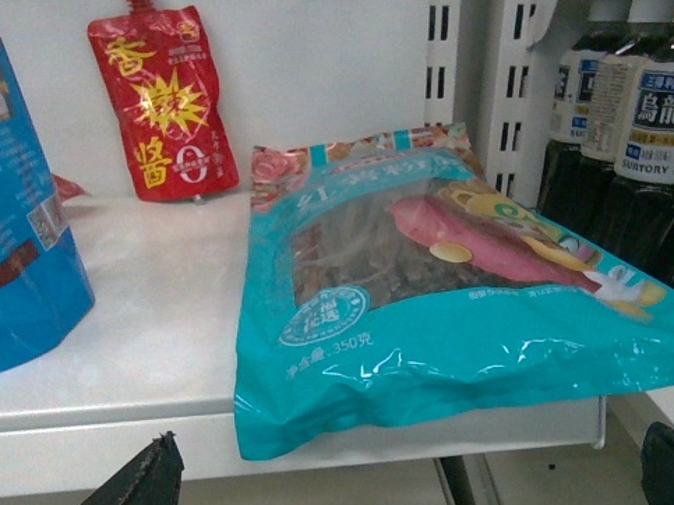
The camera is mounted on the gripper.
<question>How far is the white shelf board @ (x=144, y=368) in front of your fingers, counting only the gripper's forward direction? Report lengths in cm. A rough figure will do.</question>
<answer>15 cm</answer>
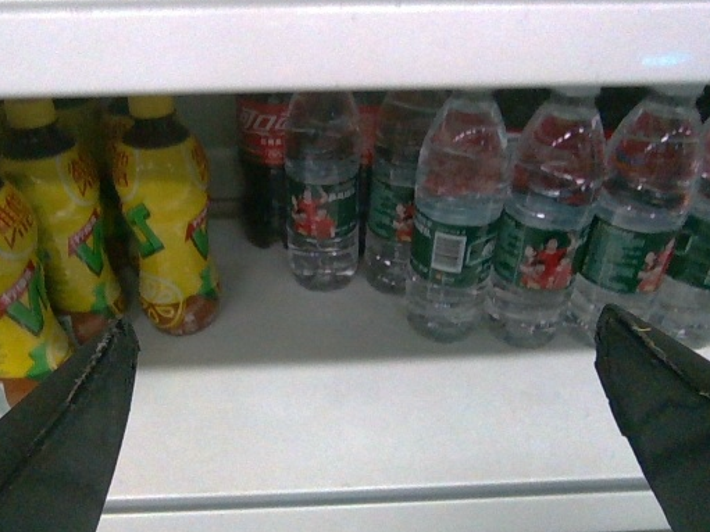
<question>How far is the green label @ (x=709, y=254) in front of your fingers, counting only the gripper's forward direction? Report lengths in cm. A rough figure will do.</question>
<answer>25 cm</answer>
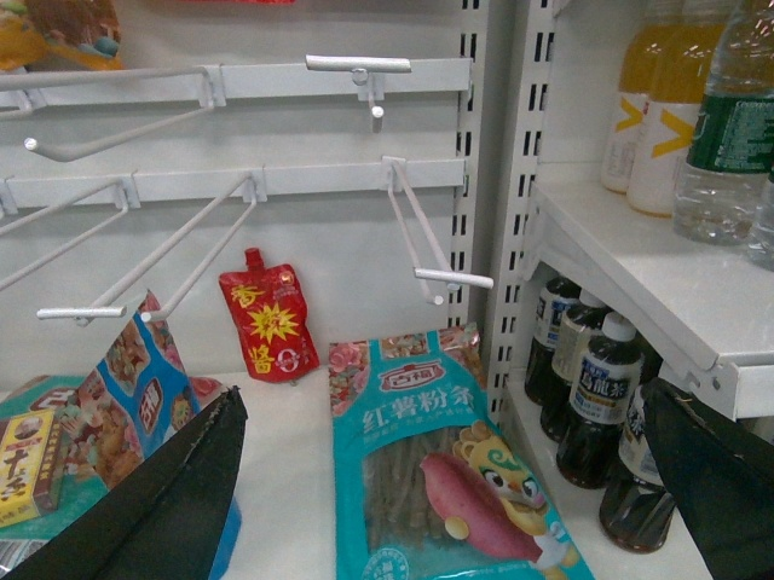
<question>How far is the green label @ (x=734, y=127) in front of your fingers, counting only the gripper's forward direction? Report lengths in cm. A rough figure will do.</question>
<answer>30 cm</answer>
